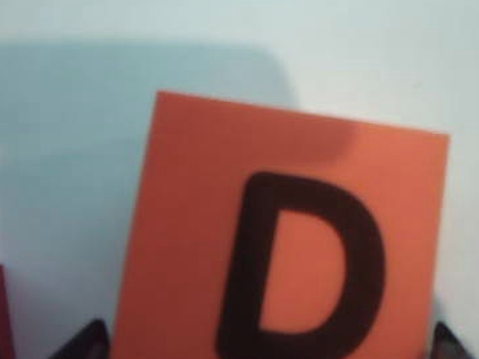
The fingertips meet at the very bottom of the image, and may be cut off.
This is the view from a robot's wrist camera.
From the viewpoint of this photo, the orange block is 10 centimeters away.
